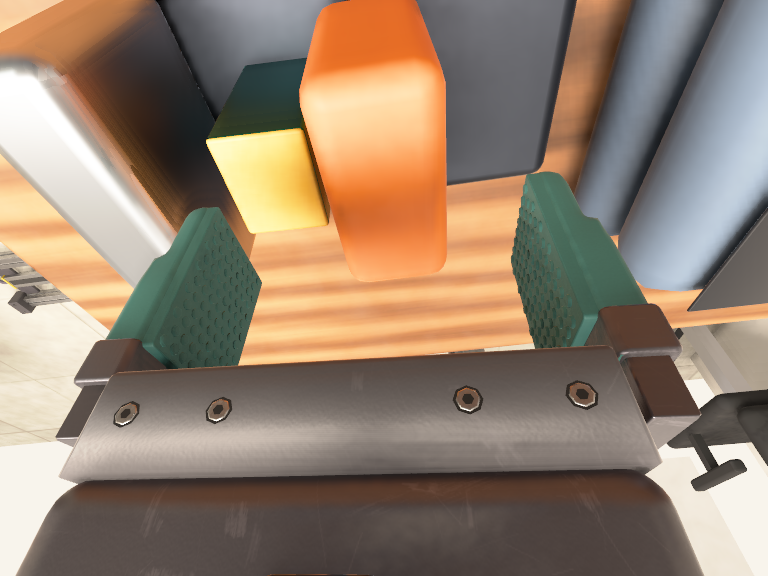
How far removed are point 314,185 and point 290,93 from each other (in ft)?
0.14

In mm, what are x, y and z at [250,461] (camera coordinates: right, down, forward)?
(-21, 28, 60)

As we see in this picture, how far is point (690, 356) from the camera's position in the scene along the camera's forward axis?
2.07 meters

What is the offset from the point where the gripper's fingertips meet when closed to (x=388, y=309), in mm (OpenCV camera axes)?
(8, 42, 287)

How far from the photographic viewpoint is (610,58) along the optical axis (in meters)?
0.23

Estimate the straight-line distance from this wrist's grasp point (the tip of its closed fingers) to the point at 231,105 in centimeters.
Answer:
9.7

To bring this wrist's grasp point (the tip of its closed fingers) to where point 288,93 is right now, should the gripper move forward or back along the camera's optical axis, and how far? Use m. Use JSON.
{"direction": "forward", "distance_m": 0.039}

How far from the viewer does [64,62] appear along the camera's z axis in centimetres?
11.9

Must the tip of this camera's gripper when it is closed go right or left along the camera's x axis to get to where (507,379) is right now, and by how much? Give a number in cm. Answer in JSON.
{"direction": "right", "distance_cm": 2.4}

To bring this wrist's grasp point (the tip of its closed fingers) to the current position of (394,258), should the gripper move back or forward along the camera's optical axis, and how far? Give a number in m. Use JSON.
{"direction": "forward", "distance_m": 0.044}

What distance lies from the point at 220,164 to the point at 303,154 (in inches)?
1.38

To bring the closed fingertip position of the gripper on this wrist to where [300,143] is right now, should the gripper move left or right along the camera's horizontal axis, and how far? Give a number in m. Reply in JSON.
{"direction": "left", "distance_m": 0.030}

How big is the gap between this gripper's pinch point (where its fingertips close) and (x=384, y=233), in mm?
33

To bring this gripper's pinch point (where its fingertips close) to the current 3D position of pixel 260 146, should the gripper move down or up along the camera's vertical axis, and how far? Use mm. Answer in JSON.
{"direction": "up", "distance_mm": 39}

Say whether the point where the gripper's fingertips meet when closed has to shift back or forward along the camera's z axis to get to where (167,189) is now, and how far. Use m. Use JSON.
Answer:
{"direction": "forward", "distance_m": 0.033}

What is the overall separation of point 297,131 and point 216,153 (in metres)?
0.04

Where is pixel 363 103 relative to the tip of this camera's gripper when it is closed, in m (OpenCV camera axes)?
(-0.003, -0.041, -0.009)

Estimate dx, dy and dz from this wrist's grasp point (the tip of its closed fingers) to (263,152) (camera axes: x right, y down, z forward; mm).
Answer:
(-46, -37, 23)

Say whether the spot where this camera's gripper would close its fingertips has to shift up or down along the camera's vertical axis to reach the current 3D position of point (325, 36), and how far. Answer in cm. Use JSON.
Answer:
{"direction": "up", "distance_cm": 7.8}

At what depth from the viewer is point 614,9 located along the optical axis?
0.703ft
